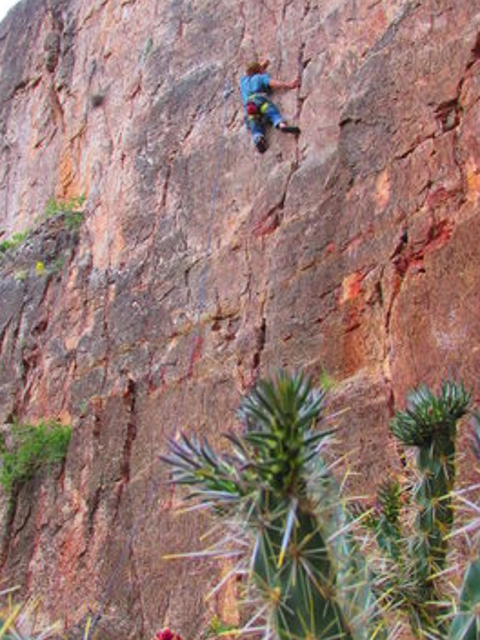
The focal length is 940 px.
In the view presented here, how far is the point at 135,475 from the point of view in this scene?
1110 centimetres

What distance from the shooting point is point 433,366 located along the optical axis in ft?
26.0

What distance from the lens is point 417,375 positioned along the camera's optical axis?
26.5 feet

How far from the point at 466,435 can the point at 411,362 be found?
3.59 feet

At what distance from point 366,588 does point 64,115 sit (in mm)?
16593

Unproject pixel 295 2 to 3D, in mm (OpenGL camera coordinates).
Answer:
(729, 4168, -12206)

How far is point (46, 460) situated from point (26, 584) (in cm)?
160

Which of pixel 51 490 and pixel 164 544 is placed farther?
pixel 51 490

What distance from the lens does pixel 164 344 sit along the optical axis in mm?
11637

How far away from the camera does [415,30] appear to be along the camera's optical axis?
31.6 ft

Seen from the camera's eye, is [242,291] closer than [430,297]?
No

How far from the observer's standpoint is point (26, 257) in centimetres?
1560

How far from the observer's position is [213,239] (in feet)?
38.4

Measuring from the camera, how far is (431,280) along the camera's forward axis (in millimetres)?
8301

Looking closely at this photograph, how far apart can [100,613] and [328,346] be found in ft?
12.8

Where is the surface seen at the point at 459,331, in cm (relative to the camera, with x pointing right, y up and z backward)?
(181, -10, -781)

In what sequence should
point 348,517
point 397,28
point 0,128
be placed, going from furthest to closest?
point 0,128 → point 397,28 → point 348,517

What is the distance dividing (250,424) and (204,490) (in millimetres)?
237

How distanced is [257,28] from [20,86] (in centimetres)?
932

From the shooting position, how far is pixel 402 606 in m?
4.19

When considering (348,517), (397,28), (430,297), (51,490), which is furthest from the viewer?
(51,490)

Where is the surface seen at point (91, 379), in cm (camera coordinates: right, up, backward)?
(-196, -78, -1255)

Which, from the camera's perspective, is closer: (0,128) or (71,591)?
(71,591)
